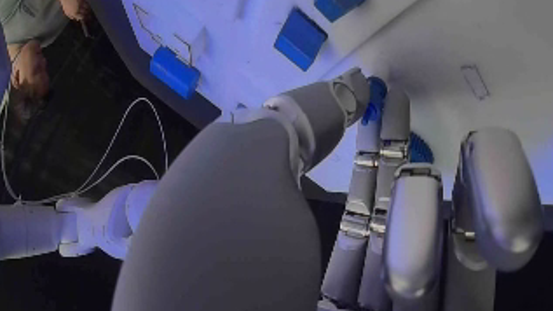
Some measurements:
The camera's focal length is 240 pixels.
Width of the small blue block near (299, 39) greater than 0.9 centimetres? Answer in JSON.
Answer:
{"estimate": true}
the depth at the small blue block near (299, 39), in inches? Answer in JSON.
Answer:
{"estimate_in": 4.3}
